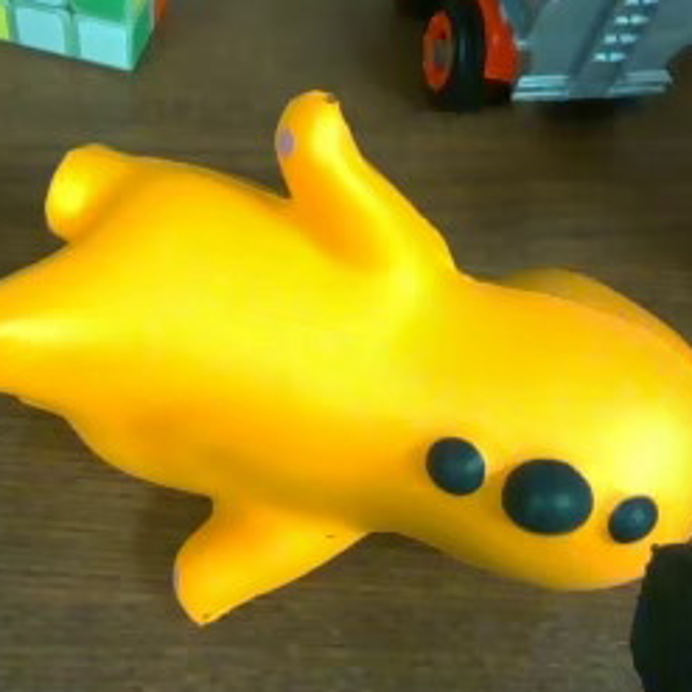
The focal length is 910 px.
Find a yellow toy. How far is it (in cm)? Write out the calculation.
Pixel: (256, 334)
Edges: (63, 164), (565, 586)
Size in the image = √((565 − 63)² + (586 − 164)²) = 656 px
Actual size ≈ 12.2 cm
Depth = focal length × actual size ÷ size in the image = 910 × 12.2 ÷ 656 = 16.9 cm
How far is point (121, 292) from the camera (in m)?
0.157
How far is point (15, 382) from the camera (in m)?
0.159
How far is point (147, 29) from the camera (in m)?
0.281
